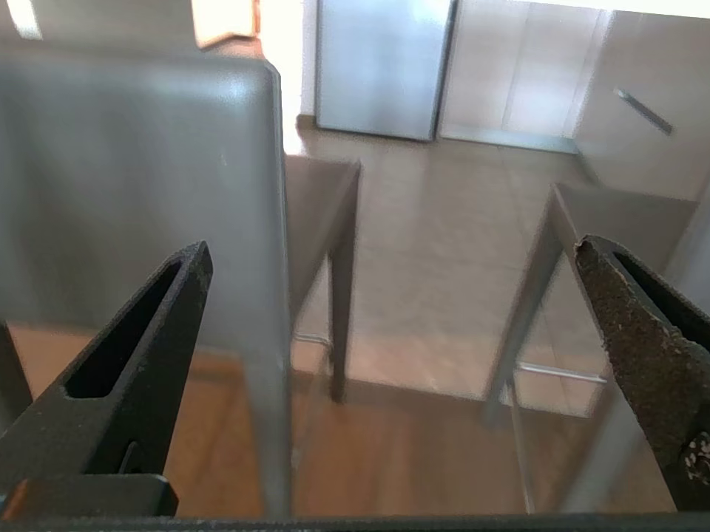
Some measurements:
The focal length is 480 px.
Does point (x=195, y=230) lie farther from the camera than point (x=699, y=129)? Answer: No.
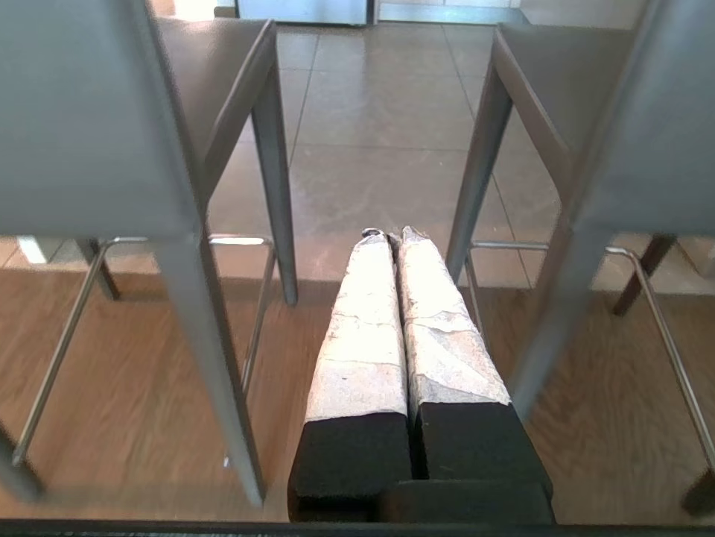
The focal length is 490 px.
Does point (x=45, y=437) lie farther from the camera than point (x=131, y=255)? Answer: No.
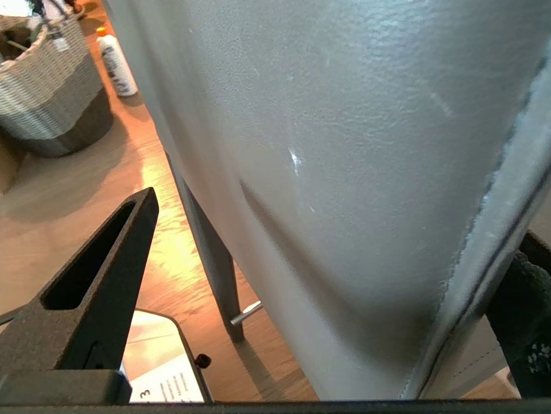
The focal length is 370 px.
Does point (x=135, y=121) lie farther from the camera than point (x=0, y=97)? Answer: Yes.
